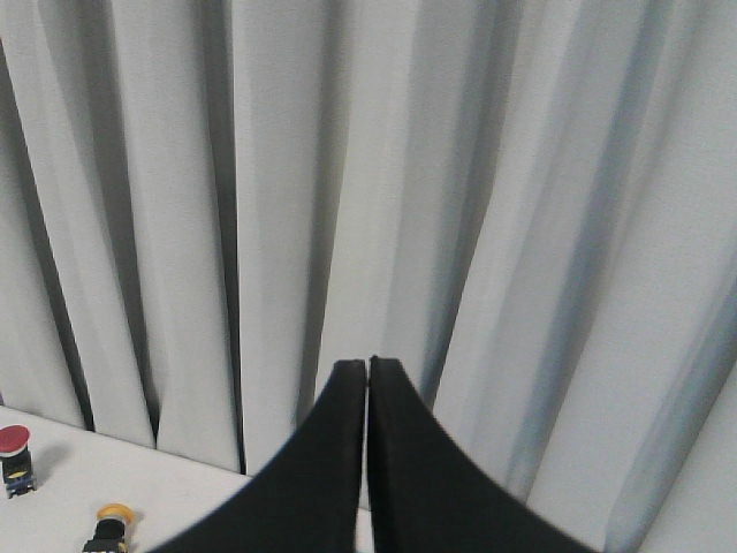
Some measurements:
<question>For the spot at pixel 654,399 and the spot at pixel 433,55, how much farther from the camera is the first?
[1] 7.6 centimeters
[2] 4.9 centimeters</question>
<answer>[1] 7.6 centimeters</answer>
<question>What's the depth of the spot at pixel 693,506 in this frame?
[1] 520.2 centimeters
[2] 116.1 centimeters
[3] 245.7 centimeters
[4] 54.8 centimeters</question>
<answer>[4] 54.8 centimeters</answer>
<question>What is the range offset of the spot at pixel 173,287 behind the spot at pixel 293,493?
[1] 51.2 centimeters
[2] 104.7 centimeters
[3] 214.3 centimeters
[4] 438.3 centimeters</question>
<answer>[1] 51.2 centimeters</answer>
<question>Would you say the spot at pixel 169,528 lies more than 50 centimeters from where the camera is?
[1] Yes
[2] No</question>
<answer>[1] Yes</answer>
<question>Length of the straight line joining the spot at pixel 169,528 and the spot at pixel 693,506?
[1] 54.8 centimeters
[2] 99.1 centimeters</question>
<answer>[1] 54.8 centimeters</answer>
